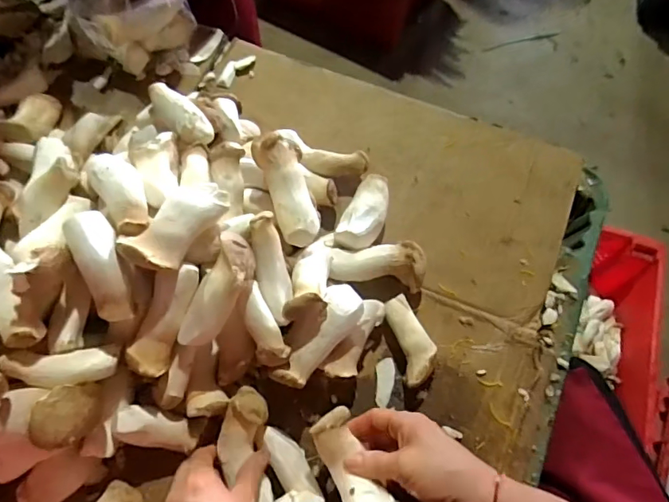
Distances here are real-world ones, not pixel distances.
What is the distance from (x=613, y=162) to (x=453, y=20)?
2.568 feet

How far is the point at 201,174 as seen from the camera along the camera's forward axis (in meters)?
0.496

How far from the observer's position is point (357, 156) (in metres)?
0.573

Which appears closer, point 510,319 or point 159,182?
point 159,182

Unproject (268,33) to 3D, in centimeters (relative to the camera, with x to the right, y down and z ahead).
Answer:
(-25.3, -84.0, 190.8)

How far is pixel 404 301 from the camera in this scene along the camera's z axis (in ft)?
1.720

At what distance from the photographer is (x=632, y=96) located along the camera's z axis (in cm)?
167.6

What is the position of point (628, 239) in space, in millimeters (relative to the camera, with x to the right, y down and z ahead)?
(701, -27, 1178)

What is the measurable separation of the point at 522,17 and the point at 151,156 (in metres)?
1.772

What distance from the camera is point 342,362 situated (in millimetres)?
483

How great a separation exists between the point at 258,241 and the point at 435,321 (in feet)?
0.695

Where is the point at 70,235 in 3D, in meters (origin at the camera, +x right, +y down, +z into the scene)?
(-0.220, -0.013, 0.413)

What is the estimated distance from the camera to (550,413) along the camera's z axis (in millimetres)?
515

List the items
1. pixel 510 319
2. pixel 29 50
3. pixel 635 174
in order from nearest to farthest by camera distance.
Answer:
pixel 510 319, pixel 29 50, pixel 635 174

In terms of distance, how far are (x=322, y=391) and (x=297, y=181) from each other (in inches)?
8.42

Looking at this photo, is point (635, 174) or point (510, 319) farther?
point (635, 174)

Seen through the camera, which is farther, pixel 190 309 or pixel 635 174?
pixel 635 174

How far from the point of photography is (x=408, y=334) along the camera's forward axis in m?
0.503

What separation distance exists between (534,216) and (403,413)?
0.946 ft

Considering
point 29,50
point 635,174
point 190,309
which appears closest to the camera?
point 190,309

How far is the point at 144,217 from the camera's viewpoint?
1.449 feet

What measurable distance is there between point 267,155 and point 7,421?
318mm

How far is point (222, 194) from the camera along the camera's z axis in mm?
453
